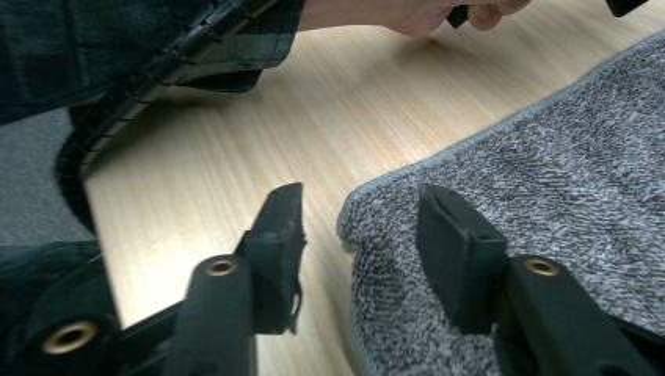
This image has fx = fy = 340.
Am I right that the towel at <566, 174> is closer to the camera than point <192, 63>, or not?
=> No.
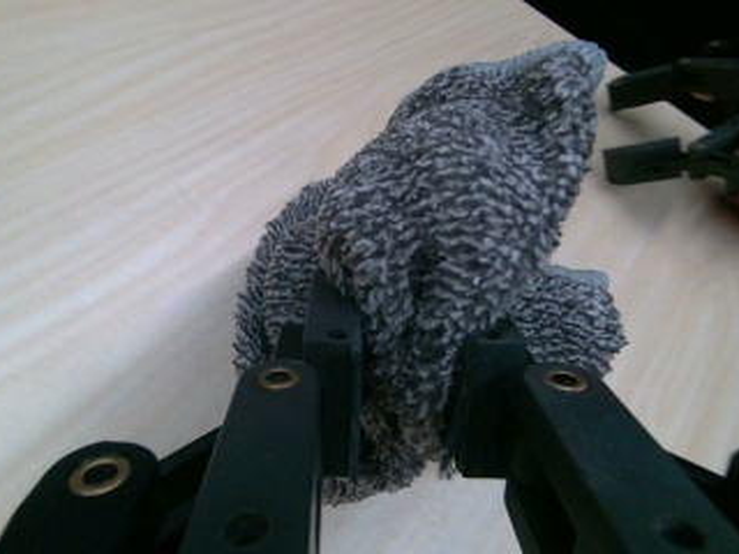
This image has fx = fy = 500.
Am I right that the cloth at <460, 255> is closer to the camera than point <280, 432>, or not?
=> No.
